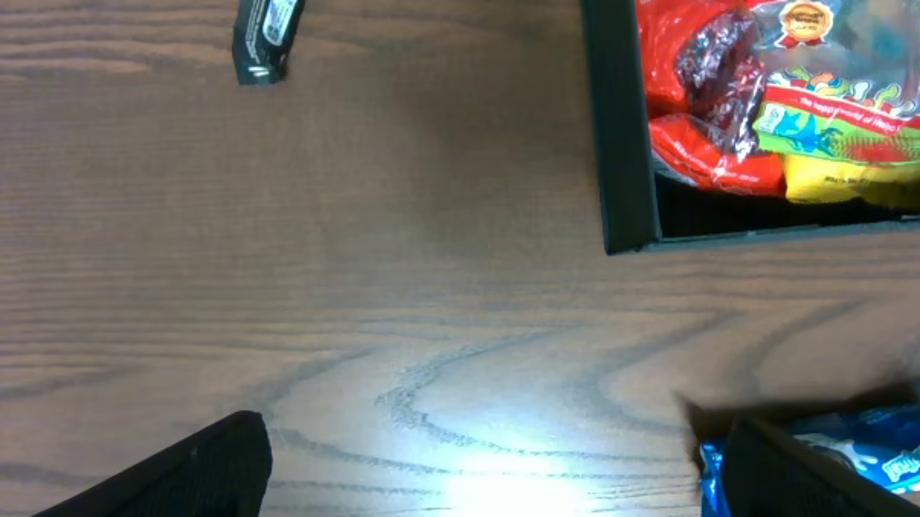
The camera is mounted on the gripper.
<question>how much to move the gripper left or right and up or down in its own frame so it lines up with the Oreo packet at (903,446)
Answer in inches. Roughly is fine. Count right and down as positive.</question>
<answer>[+9, +5]</answer>
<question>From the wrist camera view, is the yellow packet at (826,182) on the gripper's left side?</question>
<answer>No.</answer>
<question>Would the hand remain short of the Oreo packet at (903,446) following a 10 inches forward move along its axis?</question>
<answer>No.</answer>
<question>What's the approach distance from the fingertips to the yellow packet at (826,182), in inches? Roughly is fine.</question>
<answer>7</answer>
